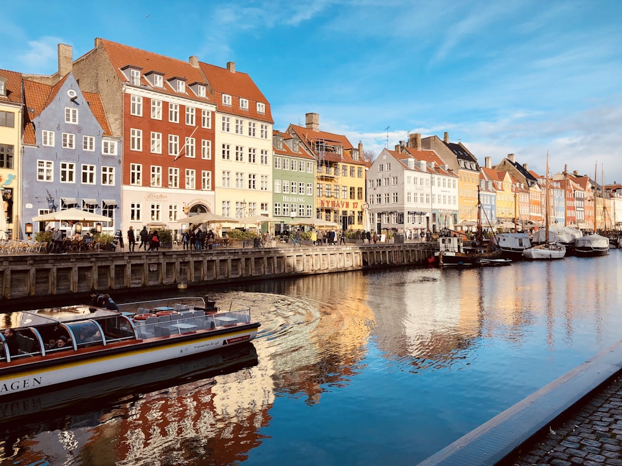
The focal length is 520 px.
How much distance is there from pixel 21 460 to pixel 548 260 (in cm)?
6596

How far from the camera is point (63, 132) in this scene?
132ft

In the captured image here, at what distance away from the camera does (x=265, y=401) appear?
13.2 metres

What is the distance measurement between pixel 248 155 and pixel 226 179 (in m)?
4.26

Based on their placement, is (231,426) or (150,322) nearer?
(231,426)

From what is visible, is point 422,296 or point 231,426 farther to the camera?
point 422,296

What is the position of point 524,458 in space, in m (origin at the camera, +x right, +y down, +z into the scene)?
(2.97, 3.14, 7.22)

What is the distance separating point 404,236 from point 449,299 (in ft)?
110

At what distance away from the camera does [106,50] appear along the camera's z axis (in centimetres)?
4556

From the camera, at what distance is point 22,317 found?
14523 millimetres

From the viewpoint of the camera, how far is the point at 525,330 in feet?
70.8

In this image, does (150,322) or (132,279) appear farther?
(132,279)

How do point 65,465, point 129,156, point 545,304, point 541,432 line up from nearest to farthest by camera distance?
point 541,432, point 65,465, point 545,304, point 129,156

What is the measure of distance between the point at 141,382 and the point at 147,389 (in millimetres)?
634

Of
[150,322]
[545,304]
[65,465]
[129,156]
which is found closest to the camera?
[65,465]

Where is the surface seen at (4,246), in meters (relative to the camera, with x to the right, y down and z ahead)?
(-17.00, 0.74, 28.84)

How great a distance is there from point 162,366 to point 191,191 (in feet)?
113

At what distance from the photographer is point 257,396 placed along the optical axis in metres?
13.7

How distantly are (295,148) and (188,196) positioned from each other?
1841 centimetres

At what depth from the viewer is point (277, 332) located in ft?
68.6

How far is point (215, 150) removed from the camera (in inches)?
2039

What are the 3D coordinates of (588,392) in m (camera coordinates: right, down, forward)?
(4.98, 2.86, 9.32)

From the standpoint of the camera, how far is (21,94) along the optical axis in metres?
38.4
